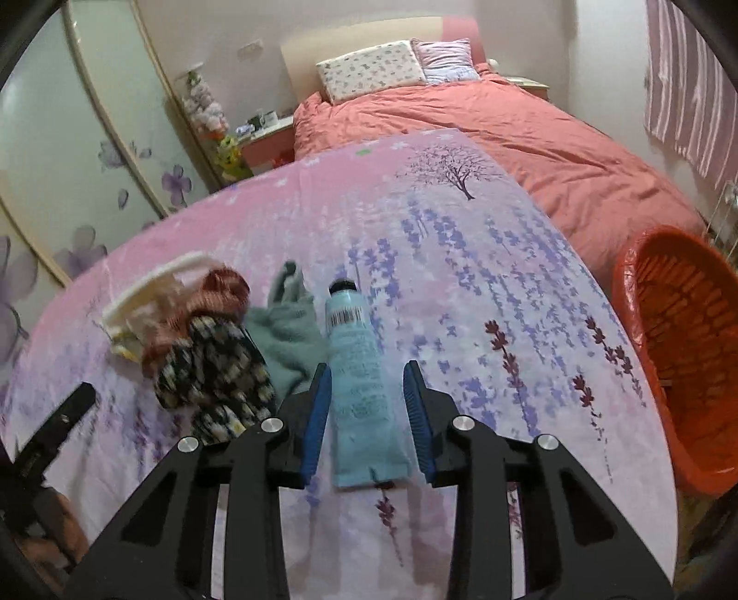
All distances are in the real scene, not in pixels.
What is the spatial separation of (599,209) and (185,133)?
7.874 feet

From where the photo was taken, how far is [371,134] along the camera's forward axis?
100.4 centimetres

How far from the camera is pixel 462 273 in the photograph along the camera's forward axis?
0.18 m

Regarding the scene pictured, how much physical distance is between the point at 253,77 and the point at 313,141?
1.07 metres

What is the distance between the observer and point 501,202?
218 mm

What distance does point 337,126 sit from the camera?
1.17 m

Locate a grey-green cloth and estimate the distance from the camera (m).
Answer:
[290, 332], 0.146 m

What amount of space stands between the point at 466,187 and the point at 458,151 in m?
0.08

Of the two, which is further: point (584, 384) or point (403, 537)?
point (584, 384)

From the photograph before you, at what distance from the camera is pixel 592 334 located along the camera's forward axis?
0.13 meters

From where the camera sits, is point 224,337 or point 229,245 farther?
point 229,245

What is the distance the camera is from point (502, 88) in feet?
4.07

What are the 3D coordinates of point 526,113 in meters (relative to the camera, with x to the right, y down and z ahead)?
(0.744, -0.880, 0.974)

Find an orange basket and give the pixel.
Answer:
(682, 351)

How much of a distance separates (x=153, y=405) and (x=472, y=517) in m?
0.23

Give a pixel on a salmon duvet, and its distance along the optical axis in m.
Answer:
(484,120), 0.969 m

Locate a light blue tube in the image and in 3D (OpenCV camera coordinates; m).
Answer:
(356, 369), at (-0.006, 0.033, 0.134)

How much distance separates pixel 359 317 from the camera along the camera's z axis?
0.15m

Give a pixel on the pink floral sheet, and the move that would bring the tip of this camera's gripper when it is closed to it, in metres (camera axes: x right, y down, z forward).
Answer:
(460, 285), offset (0.057, -0.046, 0.047)

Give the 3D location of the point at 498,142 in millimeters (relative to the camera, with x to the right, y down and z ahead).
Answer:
(456, -554, 815)

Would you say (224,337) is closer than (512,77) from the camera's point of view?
Yes

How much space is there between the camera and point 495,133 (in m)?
0.87
